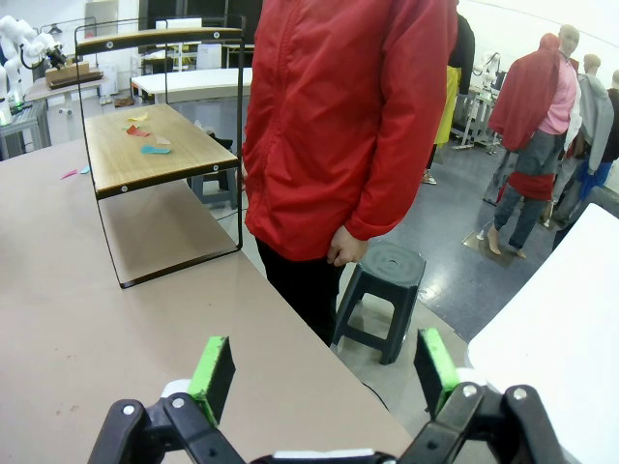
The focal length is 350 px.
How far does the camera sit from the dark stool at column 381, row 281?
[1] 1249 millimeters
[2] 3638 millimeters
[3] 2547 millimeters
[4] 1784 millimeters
1
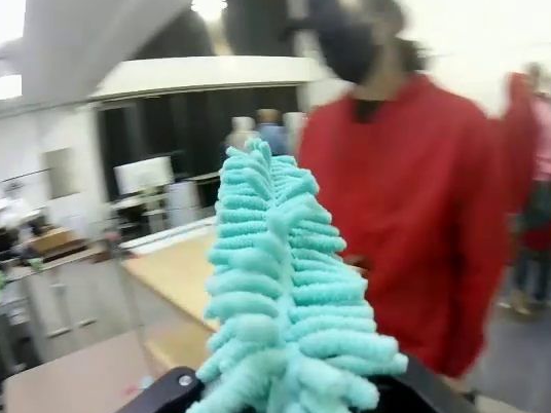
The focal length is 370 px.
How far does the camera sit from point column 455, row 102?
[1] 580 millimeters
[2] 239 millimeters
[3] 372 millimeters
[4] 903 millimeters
1
